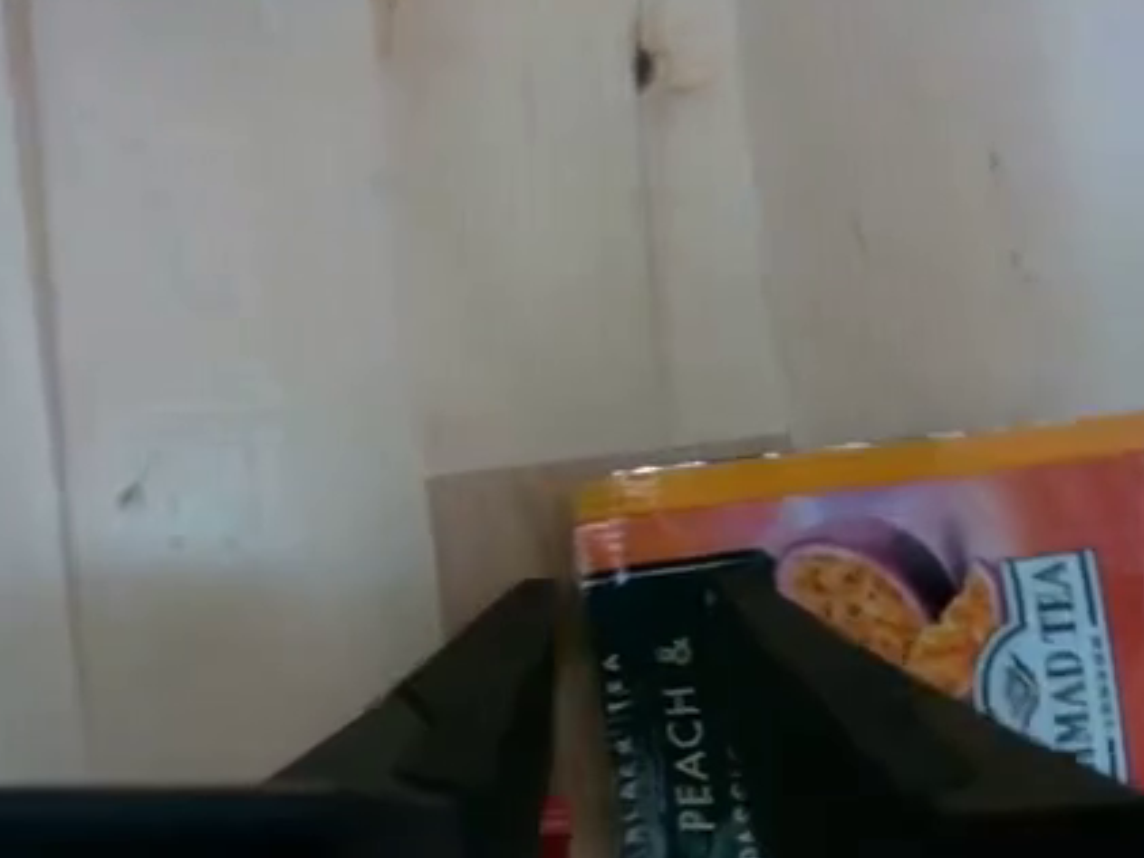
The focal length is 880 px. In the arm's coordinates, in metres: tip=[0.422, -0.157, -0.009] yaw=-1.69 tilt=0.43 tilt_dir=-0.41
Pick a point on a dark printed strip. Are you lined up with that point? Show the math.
Dark printed strip: pixel (642, 704)
Where the gripper would land: (641, 620)
Error right in the image ≈ -0.004 m
Error up in the image ≈ -0.007 m
Image right, in the arm's axes = (cos(yaw), sin(yaw)) = (cos(-1.69), sin(-1.69)) = (-0.119, -0.993)
Image up, in the arm's axes = (-sin(yaw), cos(yaw)) = (0.993, -0.119)
Move = error right × image right + error up × image up = -0.004 × (-0.119, -0.993) + (-0.007) × (0.993, -0.119) = (-0.006, 0.005) m
Target = tip + move = (0.422, -0.157) + (-0.006, 0.005) = (0.416, -0.152) m
Length of the move = √((-0.006)² + 0.005²) = 0.008 m
Lined up (within 0.02 m)? 0.008 < 0.02, so yes
